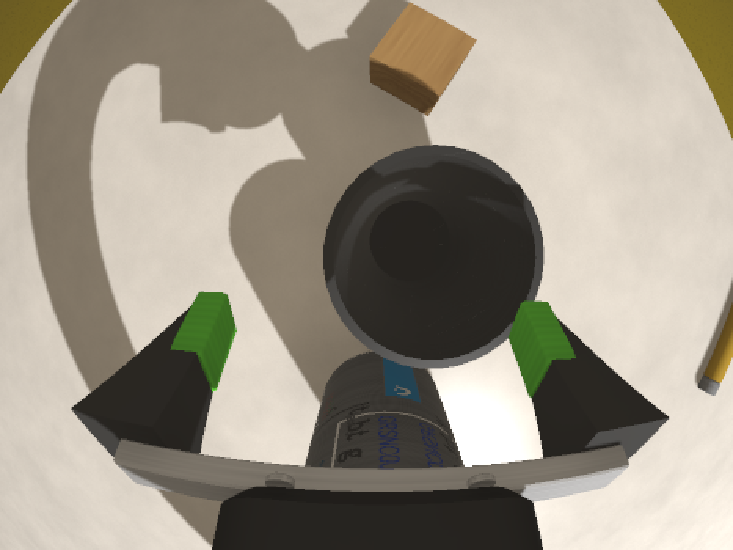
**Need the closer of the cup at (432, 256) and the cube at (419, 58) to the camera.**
cube

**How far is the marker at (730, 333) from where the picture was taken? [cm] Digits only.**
18.5

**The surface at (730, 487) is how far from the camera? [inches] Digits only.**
9.0

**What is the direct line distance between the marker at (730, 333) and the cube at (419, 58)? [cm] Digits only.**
29.4

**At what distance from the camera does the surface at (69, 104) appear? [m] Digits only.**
0.180

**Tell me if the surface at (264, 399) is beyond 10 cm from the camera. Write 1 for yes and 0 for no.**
1

